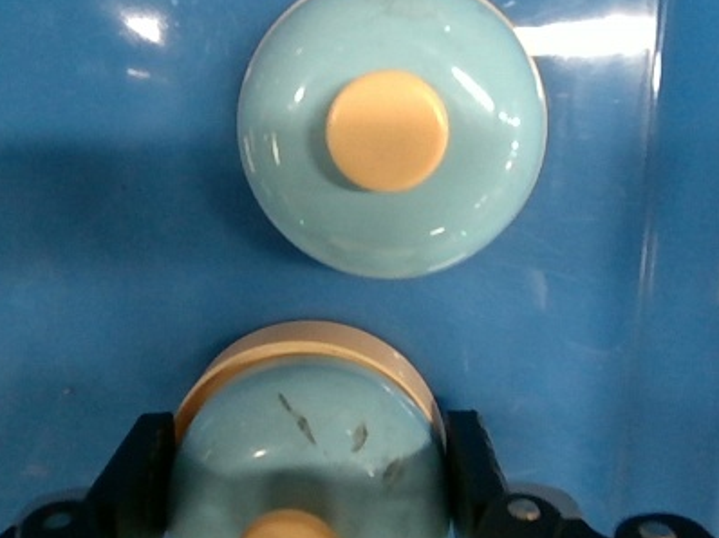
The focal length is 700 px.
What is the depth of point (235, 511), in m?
0.127
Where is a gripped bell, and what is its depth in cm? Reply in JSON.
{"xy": [308, 475], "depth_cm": 12.6}
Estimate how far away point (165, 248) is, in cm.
16.3
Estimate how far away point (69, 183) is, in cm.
16.3
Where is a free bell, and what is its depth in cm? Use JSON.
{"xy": [392, 123], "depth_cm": 11.3}
